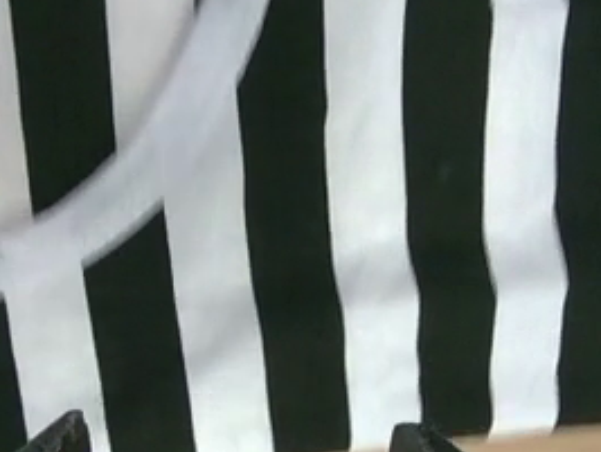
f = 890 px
is point (x=246, y=399) further away than 11 cm from cam
A) No B) Yes
Answer: B
Find the depth of point (x=419, y=383).
A) 44.8 cm B) 22.1 cm
Answer: B
I'd like the distance from the camera to point (x=273, y=190).
A) 12.6 cm B) 20.4 cm
Answer: B
Could you work out the distance between point (x=210, y=181) and point (x=246, y=399)?
A) 50.9 cm B) 24.1 cm C) 11.4 cm D) 5.4 cm
Answer: D
Is it more than 10 cm from the camera to point (x=50, y=86)?
A) No B) Yes
Answer: B
So how far away from us is point (x=300, y=39) in this picture?
A) 19.7 cm B) 9.3 cm
Answer: A
